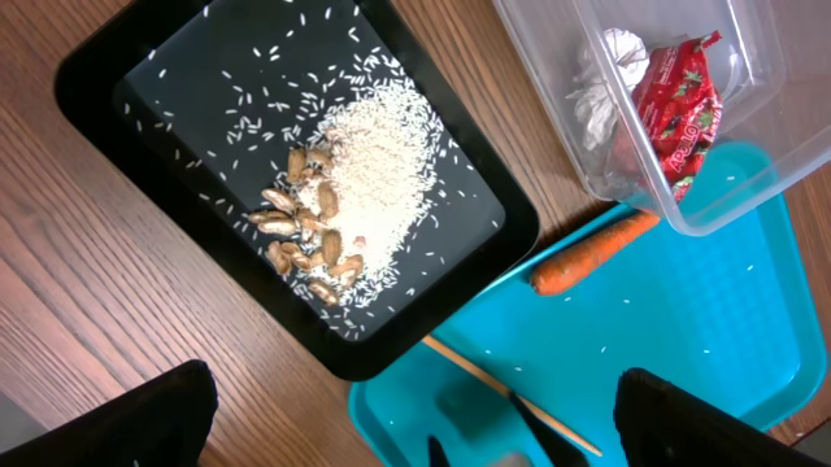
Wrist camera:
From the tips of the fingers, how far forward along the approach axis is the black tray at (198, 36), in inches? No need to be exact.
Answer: Roughly 9 in.
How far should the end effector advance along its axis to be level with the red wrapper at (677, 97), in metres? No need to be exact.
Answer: Roughly 0.22 m.
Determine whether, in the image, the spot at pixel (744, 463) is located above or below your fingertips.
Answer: Below.
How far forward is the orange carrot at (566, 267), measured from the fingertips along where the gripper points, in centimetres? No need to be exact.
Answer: Roughly 21 cm.
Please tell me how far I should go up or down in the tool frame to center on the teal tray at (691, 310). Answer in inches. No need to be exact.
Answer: 6 in down.
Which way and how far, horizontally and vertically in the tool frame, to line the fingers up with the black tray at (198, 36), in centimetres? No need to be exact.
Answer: 14 cm to the left, 7 cm up.
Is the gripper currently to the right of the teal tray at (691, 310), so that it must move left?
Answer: No.
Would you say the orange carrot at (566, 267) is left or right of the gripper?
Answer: Right.
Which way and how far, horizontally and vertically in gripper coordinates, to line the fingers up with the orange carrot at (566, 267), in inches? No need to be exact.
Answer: 5 in to the right, 4 in down.
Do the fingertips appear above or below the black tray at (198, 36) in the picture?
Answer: Below.
